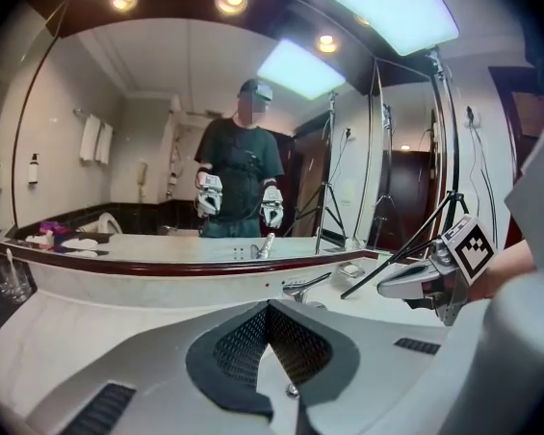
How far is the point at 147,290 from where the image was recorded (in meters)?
0.248

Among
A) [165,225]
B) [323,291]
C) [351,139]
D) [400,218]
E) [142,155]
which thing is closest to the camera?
[323,291]

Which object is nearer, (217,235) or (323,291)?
(323,291)

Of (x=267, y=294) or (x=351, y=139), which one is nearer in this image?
(x=267, y=294)

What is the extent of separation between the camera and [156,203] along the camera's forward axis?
1.500 m

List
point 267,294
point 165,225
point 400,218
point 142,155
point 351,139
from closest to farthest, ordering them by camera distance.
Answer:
point 267,294
point 400,218
point 351,139
point 142,155
point 165,225

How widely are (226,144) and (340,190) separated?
85.6 cm

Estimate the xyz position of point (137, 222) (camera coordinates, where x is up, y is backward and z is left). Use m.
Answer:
(-0.043, -1.419, 1.693)

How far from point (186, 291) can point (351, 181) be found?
114.0 cm

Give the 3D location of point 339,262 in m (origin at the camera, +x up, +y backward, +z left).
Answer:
(-0.165, -0.500, -0.253)

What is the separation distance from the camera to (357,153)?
0.950 m

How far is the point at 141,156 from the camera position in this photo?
1.320 metres

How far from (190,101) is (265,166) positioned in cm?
169.3

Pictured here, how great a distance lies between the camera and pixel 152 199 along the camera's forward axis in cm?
147.9

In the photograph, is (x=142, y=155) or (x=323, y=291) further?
(x=142, y=155)

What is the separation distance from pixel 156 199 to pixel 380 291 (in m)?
2.100

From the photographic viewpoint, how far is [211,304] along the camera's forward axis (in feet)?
1.058

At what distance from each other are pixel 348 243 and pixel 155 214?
80.65 inches

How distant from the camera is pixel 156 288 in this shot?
0.257 metres

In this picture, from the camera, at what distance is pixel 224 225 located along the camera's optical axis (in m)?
0.876

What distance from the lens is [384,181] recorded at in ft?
2.581

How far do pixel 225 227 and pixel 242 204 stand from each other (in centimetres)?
17.8

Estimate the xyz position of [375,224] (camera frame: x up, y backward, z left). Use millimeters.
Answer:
(-39, -824, -668)
